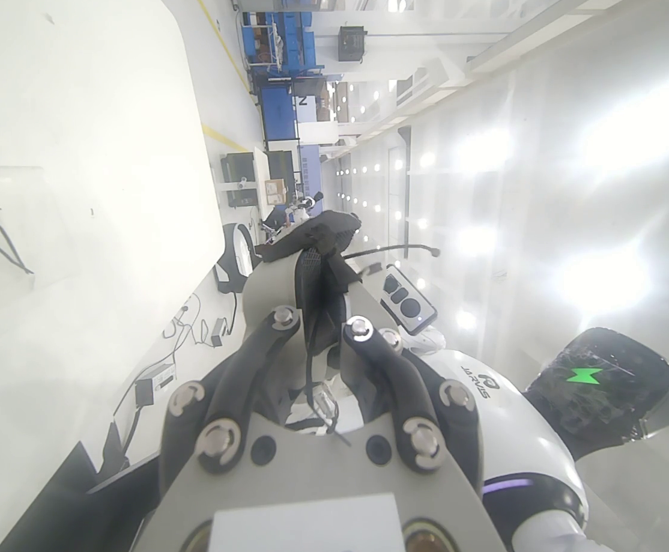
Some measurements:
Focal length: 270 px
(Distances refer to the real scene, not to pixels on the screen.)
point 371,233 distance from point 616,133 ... 532.8 cm
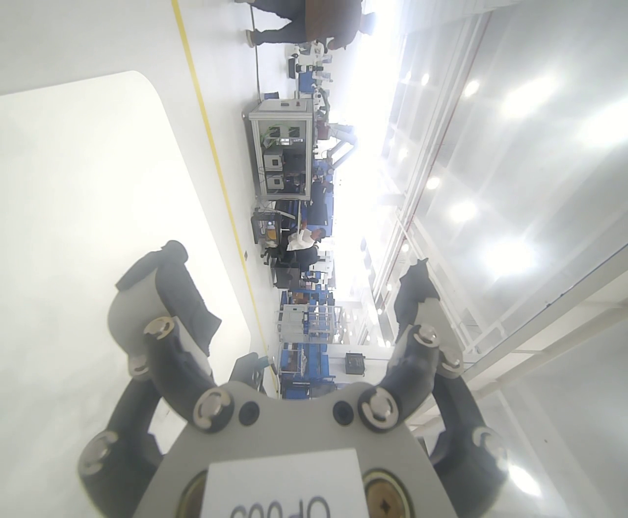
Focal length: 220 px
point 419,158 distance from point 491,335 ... 429.2 cm
